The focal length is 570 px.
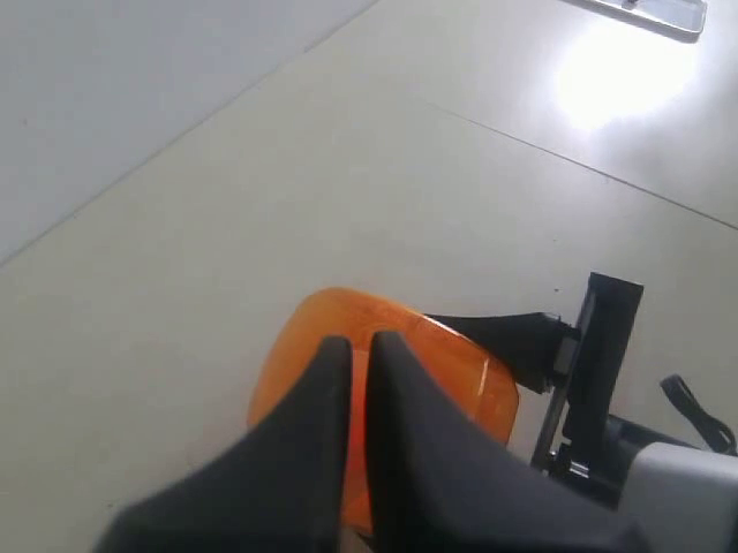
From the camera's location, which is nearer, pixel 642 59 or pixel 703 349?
pixel 703 349

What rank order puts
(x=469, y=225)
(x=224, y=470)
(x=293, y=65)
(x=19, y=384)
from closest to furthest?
(x=224, y=470)
(x=19, y=384)
(x=469, y=225)
(x=293, y=65)

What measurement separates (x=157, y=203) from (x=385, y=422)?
0.405 m

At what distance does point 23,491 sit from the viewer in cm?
31.3

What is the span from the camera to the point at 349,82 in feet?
1.887

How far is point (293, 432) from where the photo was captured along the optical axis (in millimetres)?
77

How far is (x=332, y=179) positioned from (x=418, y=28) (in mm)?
280

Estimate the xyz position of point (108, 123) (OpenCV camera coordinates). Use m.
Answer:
(-0.198, -0.098, 0.440)

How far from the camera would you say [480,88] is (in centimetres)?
58.7

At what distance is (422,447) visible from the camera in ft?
0.240

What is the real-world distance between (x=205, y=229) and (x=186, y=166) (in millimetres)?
73

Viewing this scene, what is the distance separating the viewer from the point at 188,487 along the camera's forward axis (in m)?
0.061

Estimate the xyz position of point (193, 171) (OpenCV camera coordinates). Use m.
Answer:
(-0.144, -0.067, 0.474)

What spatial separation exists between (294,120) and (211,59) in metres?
0.089

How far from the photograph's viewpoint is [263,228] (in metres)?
0.440

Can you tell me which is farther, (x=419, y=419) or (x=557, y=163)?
(x=557, y=163)

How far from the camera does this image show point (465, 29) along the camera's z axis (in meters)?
0.665

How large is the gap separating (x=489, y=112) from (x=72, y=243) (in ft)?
1.270

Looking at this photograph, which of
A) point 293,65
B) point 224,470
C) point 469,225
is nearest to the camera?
point 224,470

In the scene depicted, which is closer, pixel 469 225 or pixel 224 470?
pixel 224 470

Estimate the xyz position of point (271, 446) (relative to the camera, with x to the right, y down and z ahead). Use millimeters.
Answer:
(-12, 25, 73)

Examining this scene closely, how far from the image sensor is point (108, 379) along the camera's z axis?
35.7 cm

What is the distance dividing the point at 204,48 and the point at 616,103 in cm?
40.8
